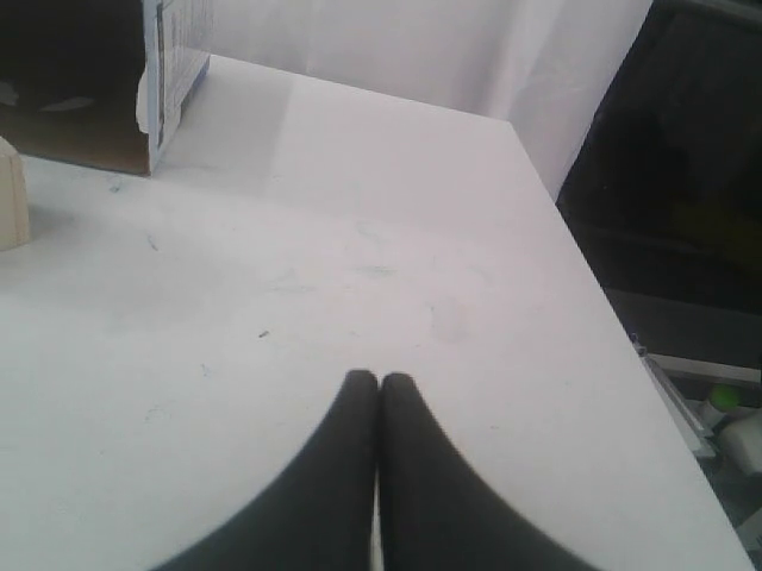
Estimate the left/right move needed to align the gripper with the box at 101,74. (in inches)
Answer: Relative to the jaws, the side-to-side position of the box at 101,74 is 7.2 inches left.
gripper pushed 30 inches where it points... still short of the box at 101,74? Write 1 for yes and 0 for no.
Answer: 0
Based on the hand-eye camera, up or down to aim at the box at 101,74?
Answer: Seen from the hand camera, aiming at the box at 101,74 calls for a shift up.
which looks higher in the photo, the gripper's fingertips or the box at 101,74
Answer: In the photo, the box at 101,74 appears higher than the gripper's fingertips.
